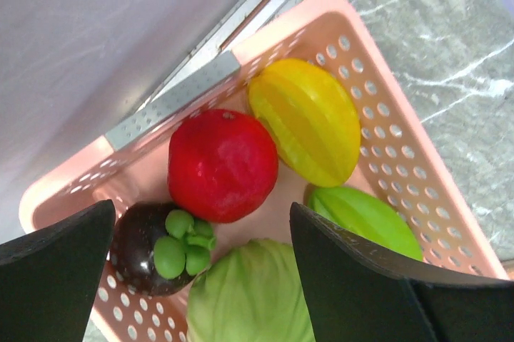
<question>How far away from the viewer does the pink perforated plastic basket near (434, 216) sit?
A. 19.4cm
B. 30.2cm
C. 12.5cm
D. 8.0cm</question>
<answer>A.</answer>
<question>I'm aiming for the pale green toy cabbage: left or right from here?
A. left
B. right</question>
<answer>B.</answer>
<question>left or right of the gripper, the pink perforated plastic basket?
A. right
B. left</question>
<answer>A.</answer>
